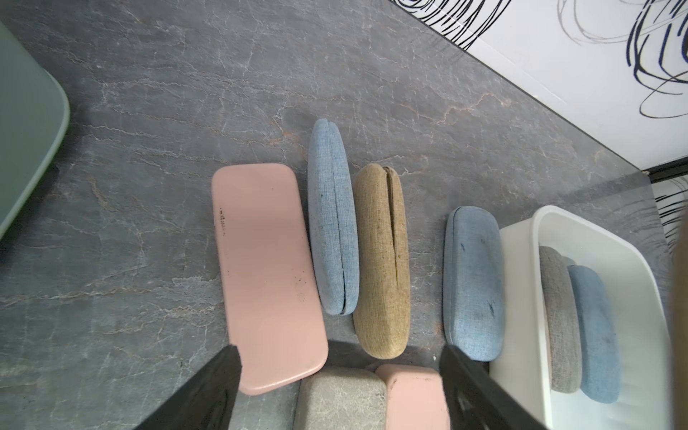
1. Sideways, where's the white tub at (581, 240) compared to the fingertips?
Maybe 325 mm to the right.
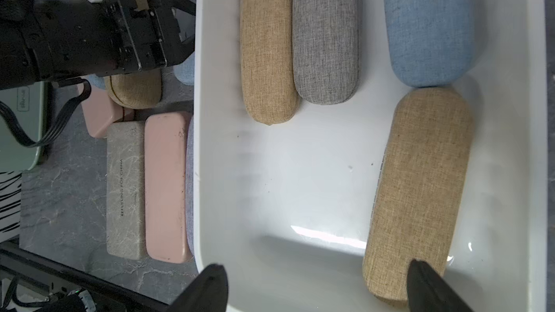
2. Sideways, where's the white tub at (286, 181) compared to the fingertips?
Maybe 33 mm to the left.
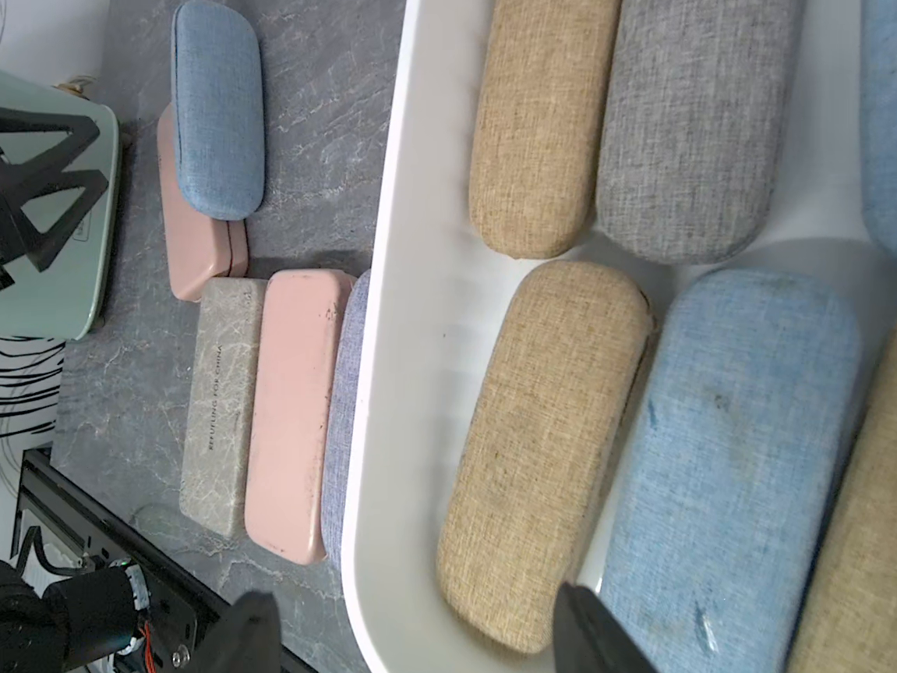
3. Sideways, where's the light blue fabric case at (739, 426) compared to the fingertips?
Maybe 105 mm to the right.
